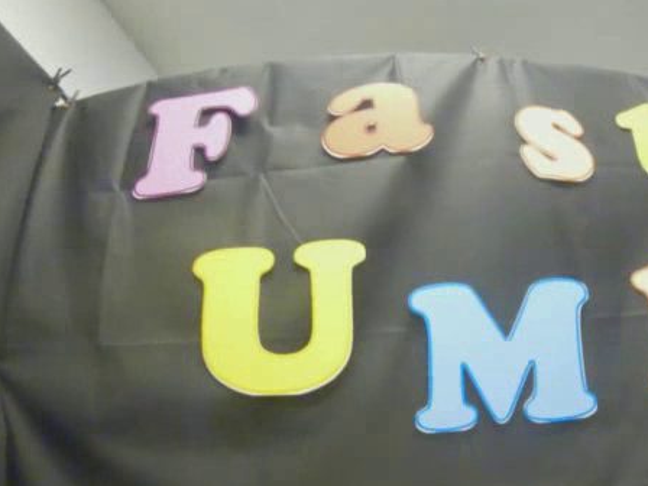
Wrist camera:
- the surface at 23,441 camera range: 800 mm.
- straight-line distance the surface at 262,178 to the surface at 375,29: 1964 mm.
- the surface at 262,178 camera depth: 1055 mm.
